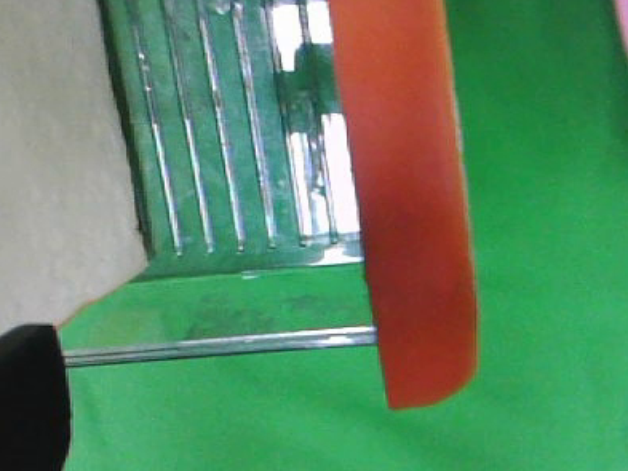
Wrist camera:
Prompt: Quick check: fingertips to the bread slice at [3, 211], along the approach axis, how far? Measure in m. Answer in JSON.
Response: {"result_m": 0.082}

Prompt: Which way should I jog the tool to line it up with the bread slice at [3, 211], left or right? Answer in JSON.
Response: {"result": "left"}

